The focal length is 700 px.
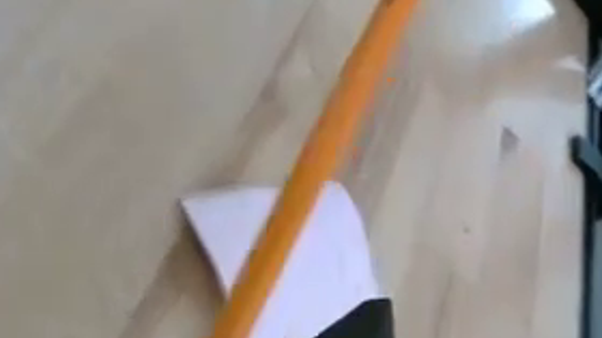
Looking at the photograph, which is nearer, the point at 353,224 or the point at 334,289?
the point at 334,289

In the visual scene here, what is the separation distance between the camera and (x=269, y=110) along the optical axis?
0.284m

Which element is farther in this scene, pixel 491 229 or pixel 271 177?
pixel 491 229

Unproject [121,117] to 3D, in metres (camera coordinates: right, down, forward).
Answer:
(-0.054, -0.016, 0.239)

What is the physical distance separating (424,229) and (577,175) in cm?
19.5

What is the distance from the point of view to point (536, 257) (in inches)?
14.91

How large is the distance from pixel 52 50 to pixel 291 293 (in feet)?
0.348

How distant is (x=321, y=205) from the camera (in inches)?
10.87

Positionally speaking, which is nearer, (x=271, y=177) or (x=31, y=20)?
(x=31, y=20)

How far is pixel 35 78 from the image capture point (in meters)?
0.226

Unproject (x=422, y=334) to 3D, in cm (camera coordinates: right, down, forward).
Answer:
(5.1, 7.0, 29.0)

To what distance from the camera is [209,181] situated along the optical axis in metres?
0.251

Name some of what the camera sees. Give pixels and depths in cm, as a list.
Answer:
- pencil (314, 171): 13.7 cm

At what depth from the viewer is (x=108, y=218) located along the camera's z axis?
0.727 ft

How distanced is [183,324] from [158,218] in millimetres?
34

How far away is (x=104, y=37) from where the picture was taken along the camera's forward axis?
248 millimetres

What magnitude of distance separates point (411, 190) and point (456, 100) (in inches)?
3.38

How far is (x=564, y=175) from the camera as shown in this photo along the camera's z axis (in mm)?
445
